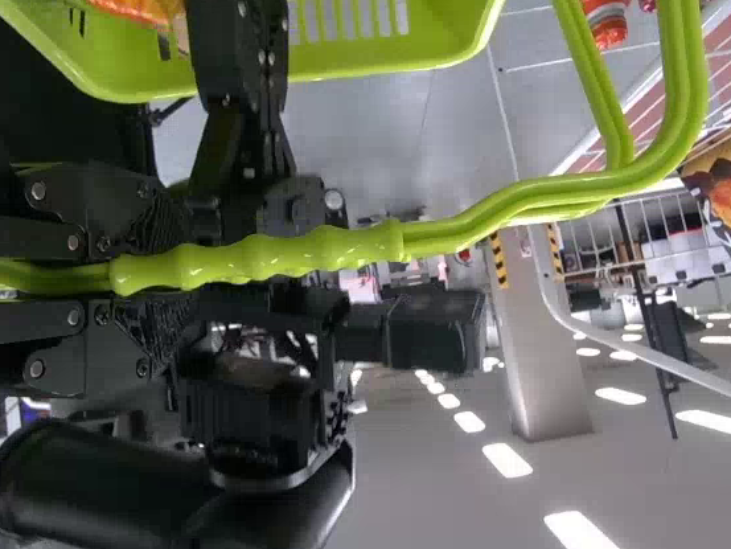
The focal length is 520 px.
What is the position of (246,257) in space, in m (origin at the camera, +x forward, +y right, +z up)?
(0.152, -0.035, 0.005)

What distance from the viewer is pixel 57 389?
0.137m

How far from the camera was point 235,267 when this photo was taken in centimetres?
15.2

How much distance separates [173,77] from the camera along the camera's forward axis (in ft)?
1.212

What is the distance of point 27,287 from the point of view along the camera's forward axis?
13.8 cm

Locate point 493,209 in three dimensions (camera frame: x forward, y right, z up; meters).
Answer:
(0.163, 0.040, 0.020)

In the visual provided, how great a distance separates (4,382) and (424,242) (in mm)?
118

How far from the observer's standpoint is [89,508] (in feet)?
0.999

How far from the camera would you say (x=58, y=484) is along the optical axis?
31.4 centimetres

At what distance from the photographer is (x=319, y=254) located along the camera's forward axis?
15.1cm

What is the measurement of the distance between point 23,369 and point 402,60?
327 millimetres

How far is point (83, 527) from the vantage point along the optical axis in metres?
0.304

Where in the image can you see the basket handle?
[501,218]
